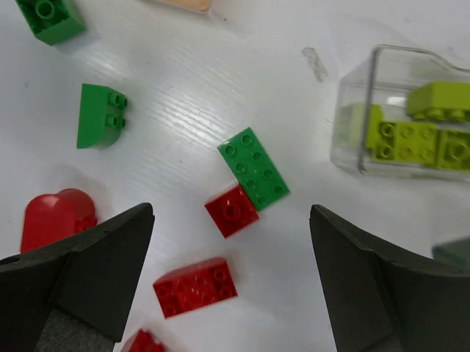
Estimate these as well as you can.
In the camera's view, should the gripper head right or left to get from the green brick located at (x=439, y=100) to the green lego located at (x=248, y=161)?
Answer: left
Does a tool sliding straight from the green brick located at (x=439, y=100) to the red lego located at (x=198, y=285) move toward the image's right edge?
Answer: no
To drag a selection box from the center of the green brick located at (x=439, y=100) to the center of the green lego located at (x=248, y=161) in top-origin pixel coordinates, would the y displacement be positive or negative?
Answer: positive
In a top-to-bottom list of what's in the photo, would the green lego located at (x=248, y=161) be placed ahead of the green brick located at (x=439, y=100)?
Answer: no
